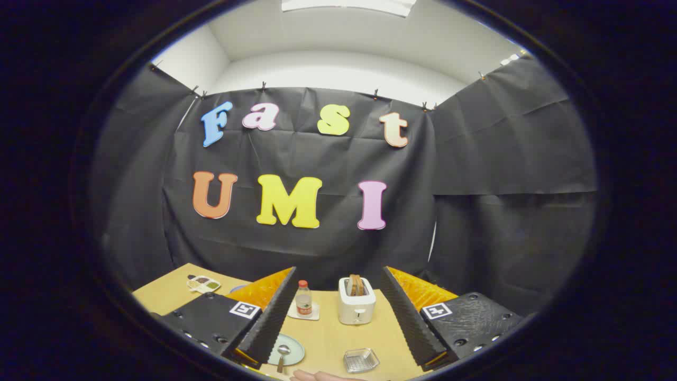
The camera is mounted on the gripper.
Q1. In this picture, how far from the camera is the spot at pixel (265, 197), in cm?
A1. 84.9 centimetres.

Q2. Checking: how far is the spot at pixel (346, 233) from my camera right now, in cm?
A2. 88.8 centimetres.

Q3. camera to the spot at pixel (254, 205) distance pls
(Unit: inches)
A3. 32.7 inches.

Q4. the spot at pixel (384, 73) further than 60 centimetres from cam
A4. Yes.

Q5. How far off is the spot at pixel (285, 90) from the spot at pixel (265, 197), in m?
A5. 0.848 metres.

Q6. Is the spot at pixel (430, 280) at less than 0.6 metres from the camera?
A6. No.

